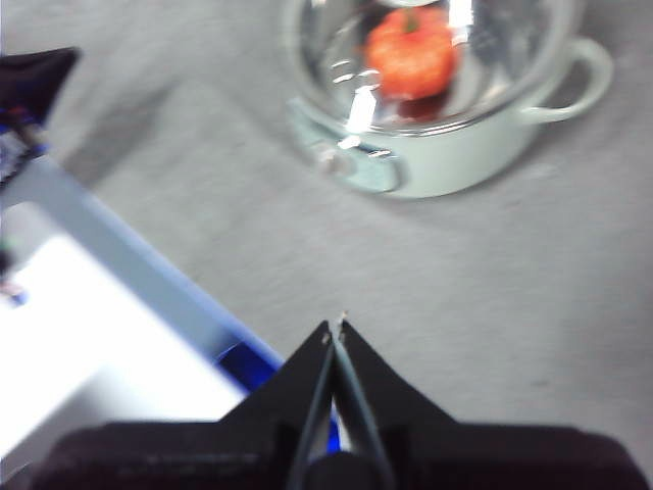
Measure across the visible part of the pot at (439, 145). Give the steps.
Real span ≈ 22.9 cm
Opposite edges: (295, 99), (599, 99)
Span in pixels = 599 − 295 = 304 px
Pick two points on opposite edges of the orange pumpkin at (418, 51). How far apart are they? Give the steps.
Real span ≈ 7.5 cm
Opposite edges: (367, 62), (452, 45)
Span in pixels = √((452 − 367)² + (62 − 45)²) = 87 px
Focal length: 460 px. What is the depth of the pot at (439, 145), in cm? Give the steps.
Distance = focal length × real span ÷ span in pixels = 460 × 22.9 ÷ 304 = 34.7 cm
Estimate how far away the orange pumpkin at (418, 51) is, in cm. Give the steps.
Distance = focal length × real span ÷ span in pixels = 460 × 7.5 ÷ 87 = 39.7 cm
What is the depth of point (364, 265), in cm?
45.1
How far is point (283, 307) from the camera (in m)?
0.453
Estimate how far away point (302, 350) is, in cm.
10.7
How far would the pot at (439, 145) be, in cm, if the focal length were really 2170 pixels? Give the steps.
Distance = focal length × real span ÷ span in pixels = 2170 × 22.9 ÷ 304 = 163.5 cm
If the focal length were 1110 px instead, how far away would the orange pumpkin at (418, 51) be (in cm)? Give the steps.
Distance = focal length × real span ÷ span in pixels = 1110 × 7.5 ÷ 87 = 95.7 cm
